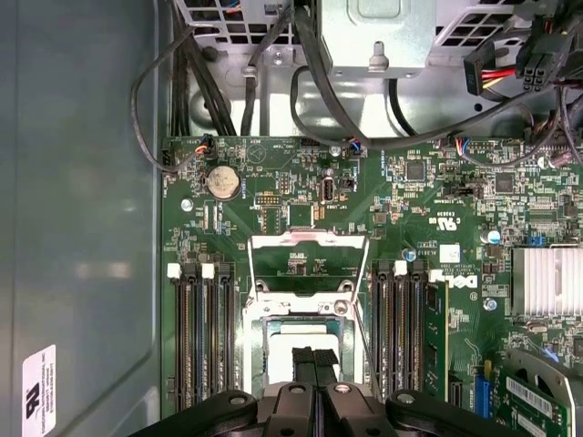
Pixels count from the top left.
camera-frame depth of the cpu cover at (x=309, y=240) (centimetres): 22.6
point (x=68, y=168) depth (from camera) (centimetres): 13.8
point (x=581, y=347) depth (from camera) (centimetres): 23.1
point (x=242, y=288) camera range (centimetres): 23.0
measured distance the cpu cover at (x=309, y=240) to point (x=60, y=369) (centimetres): 14.2
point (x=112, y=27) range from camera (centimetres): 17.2
